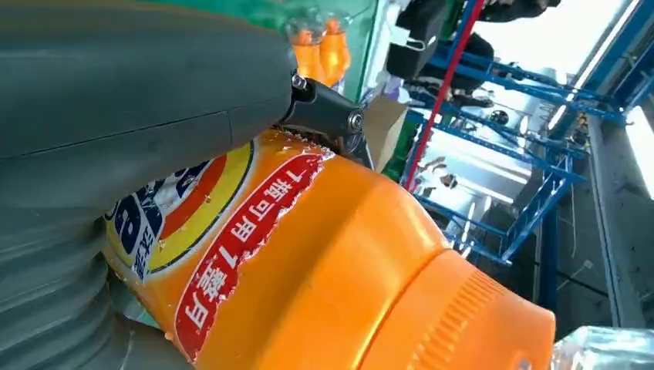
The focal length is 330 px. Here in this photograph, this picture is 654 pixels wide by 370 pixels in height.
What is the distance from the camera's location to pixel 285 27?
1.718ft

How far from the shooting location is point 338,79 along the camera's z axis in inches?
25.23
